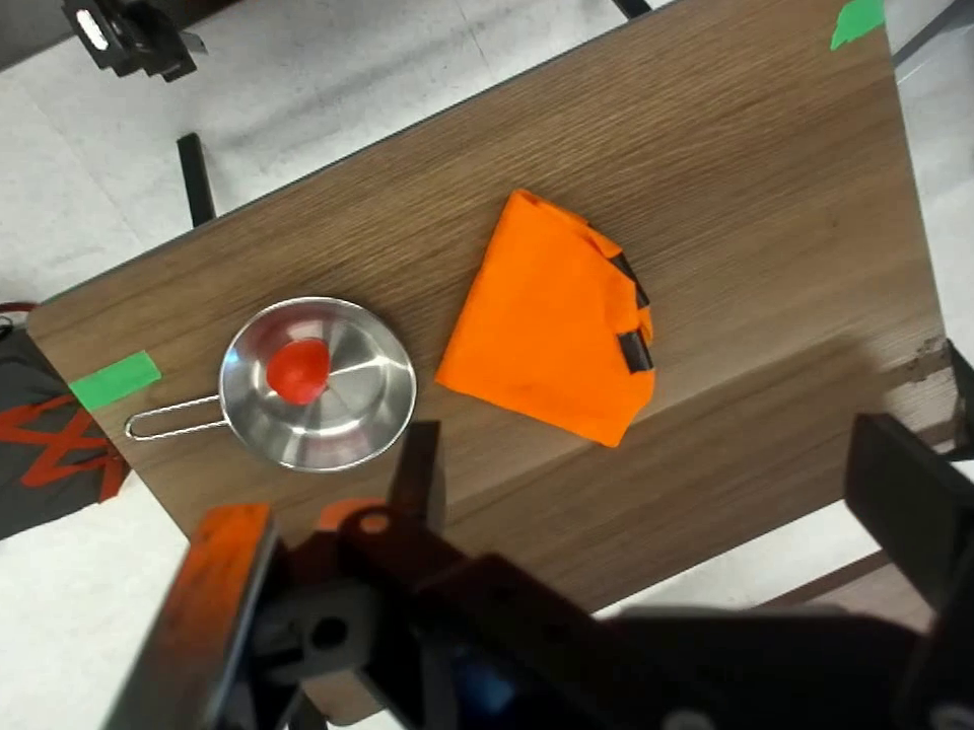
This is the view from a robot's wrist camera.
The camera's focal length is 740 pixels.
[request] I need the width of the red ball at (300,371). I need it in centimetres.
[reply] 4.3 centimetres
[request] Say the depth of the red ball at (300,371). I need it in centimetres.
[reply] 51.8 centimetres
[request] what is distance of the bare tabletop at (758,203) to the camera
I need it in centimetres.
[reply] 56.0 centimetres
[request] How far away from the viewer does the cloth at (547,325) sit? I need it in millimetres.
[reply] 564 millimetres
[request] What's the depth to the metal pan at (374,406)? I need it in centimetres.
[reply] 57.1 centimetres
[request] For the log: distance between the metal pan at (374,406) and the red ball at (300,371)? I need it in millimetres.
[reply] 72 millimetres
